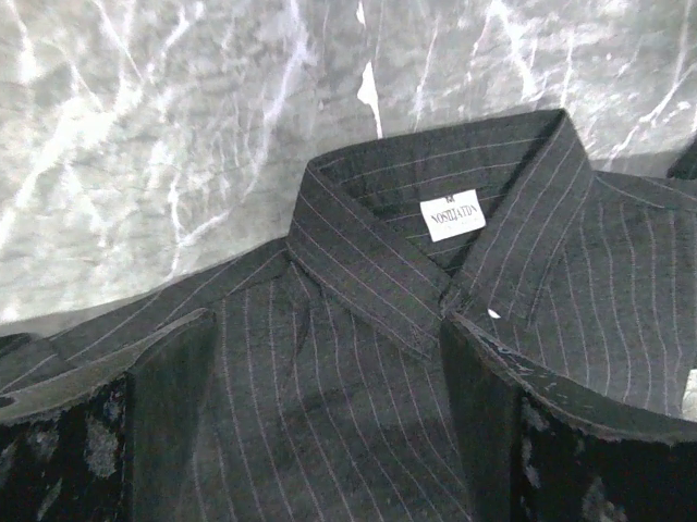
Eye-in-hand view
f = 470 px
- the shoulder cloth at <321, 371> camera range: 24.6 cm
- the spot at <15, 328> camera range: 21.5 cm
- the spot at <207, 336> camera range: 14.0 cm
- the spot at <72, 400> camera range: 7.7 cm
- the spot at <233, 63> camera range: 22.6 cm
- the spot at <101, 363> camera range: 9.8 cm
